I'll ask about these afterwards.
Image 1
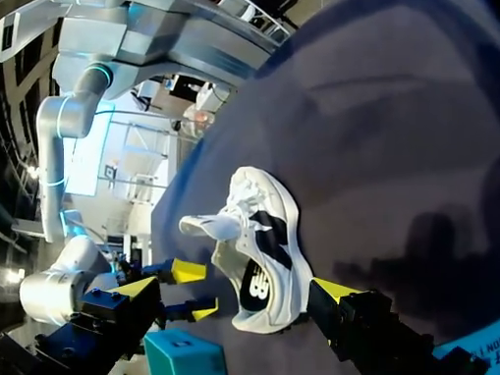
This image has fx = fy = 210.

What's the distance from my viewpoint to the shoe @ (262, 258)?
25.6cm

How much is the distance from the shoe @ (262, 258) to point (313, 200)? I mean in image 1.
12.1cm

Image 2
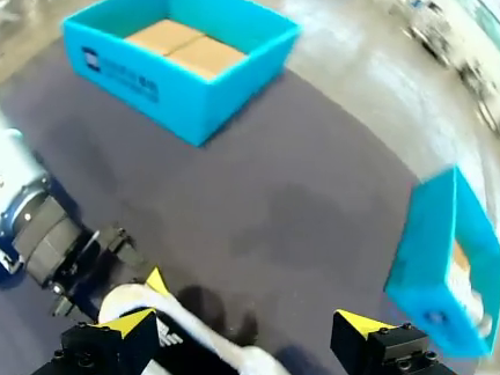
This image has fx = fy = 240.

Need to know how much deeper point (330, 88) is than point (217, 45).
141.9cm

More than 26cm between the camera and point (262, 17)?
yes

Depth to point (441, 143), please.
232.9cm

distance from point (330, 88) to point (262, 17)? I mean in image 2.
172.0cm

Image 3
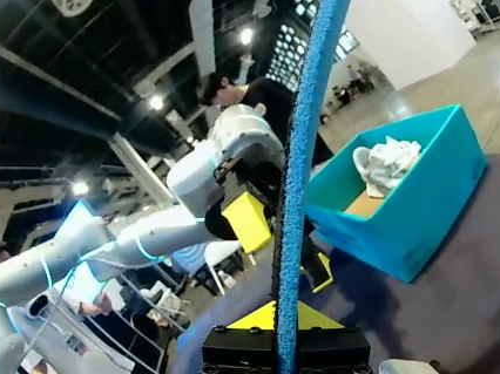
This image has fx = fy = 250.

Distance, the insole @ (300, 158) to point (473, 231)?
37.1cm

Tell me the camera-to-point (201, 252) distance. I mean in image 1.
55.6cm

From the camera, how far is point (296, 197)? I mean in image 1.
33.6cm

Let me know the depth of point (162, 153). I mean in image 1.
332.2cm

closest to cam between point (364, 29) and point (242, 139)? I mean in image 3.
point (242, 139)

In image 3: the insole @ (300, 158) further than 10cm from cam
no

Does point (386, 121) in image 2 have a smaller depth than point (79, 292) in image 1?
no

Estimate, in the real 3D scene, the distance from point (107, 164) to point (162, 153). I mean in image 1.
129.7cm

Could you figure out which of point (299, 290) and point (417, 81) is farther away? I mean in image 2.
point (417, 81)

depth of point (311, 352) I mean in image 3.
6.6cm

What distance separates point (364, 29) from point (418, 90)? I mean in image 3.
200.7cm

